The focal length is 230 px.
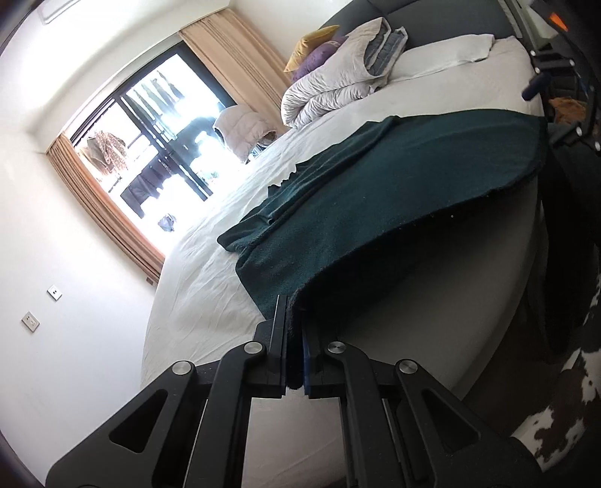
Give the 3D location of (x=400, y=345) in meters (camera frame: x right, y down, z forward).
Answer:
(0.080, 0.081, 0.154)

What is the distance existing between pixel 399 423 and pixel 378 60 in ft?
4.727

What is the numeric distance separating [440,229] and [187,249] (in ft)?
2.897

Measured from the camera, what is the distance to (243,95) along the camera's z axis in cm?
216.6

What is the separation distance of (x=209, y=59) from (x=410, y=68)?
221.1 centimetres

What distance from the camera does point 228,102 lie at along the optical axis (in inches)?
91.34

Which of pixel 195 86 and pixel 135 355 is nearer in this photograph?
pixel 135 355

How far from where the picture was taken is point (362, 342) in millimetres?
173

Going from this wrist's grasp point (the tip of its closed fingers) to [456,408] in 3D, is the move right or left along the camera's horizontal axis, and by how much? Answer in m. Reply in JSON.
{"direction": "right", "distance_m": 0.048}

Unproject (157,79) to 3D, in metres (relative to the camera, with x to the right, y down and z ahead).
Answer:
(-1.943, -2.244, 2.171)

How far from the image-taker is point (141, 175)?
2.976m

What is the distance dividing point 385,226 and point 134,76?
3.326 metres

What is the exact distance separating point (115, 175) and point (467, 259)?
359.3 cm

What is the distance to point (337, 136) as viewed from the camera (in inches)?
28.42

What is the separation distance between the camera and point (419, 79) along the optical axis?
0.753 m

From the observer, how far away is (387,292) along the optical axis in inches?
7.38

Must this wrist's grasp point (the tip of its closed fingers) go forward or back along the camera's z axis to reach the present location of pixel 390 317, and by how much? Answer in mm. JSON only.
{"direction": "forward", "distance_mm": 43}

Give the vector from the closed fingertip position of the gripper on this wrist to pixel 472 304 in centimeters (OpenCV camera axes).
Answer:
(13.4, 1.4, 0.4)

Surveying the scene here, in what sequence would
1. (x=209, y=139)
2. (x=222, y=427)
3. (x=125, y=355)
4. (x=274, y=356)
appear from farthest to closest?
(x=209, y=139)
(x=125, y=355)
(x=274, y=356)
(x=222, y=427)

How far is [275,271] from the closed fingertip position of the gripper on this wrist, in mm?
194

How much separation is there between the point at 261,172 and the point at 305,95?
26.72 inches

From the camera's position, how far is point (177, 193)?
3.297 m

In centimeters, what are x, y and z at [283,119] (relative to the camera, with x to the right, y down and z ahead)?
(-10.4, -90.8, 156.7)

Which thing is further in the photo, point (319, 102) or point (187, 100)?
point (187, 100)

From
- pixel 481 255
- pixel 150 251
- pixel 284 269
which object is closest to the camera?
pixel 481 255

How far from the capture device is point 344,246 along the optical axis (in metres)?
0.263

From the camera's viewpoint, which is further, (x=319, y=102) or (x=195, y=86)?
(x=195, y=86)
